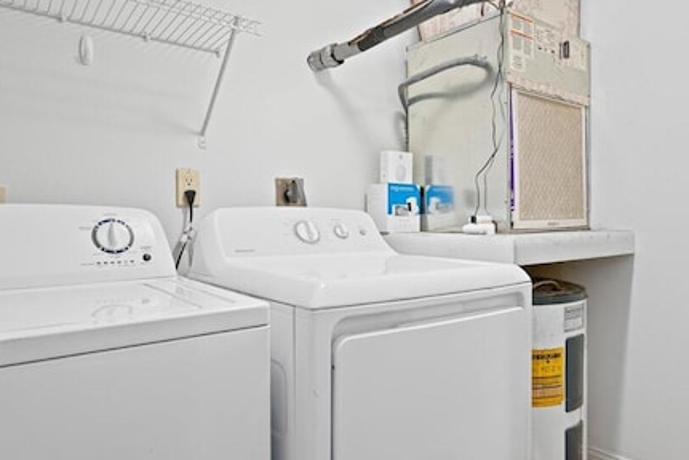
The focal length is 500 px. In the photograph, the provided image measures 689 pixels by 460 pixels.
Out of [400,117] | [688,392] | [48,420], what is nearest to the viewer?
[48,420]

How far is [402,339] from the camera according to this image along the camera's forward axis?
110cm

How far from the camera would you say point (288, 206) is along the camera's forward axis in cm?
175

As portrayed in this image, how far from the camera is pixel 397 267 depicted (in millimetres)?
1347

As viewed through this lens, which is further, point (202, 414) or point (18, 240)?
point (18, 240)

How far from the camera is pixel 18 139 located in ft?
4.57

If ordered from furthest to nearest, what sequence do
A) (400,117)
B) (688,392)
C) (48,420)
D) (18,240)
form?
(400,117)
(688,392)
(18,240)
(48,420)

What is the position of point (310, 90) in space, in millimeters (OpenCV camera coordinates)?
(-127, -538, 1940)

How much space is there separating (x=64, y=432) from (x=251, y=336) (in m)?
0.33

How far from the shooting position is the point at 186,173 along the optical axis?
5.39ft

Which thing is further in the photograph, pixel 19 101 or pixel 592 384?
pixel 592 384

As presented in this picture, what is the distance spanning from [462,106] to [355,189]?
53 centimetres

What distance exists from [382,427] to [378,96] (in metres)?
1.47

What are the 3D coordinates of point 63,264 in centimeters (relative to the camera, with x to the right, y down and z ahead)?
(-68, 8, 124)

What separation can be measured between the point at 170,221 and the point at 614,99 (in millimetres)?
1775

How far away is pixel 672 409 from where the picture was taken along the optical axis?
1.84 m

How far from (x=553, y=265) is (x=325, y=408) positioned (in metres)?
1.54

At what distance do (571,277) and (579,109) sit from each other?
0.71 m

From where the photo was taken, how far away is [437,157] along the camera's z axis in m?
2.07

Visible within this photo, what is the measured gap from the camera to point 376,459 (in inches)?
41.9

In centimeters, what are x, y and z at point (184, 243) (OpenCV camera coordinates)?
(-51, 4, 163)

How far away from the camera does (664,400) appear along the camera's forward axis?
186 cm

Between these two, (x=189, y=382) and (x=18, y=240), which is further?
(x=18, y=240)
